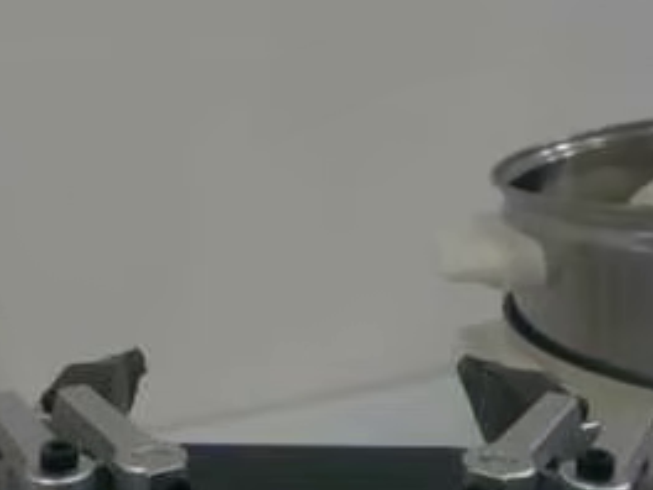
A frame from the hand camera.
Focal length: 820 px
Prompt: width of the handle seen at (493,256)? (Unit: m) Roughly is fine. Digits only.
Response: 0.05

